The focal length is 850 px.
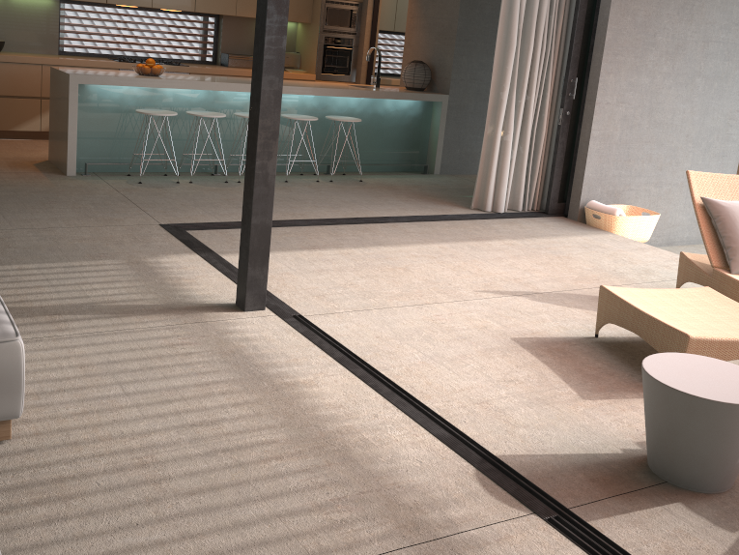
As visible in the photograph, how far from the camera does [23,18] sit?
9301 millimetres

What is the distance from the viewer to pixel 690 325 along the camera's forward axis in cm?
426

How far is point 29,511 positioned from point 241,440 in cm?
81

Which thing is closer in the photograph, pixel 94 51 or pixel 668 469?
pixel 668 469

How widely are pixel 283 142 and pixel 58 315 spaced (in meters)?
4.81

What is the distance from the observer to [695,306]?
15.2 ft

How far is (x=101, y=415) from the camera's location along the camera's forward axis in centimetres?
325

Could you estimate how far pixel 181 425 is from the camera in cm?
324

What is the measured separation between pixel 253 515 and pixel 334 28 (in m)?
8.86

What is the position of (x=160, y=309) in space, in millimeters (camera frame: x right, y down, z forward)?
(-1086, 167, 4432)

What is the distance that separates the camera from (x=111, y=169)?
25.7 ft

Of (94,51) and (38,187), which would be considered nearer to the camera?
(38,187)

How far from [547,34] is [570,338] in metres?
3.87

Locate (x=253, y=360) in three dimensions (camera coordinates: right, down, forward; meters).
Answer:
(-0.53, 0.38, 3.93)

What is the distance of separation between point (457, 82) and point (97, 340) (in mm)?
6395

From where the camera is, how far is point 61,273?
4.84m

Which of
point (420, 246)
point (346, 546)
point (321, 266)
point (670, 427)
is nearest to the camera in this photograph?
point (346, 546)

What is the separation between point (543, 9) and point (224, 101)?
3127 mm

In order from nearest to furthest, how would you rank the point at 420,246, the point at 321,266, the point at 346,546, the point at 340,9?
the point at 346,546, the point at 321,266, the point at 420,246, the point at 340,9

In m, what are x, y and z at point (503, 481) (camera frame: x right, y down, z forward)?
(0.47, 0.72, 3.11)

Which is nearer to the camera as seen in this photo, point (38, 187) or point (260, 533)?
point (260, 533)

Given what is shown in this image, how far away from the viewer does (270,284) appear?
201 inches

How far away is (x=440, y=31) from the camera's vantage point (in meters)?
9.44
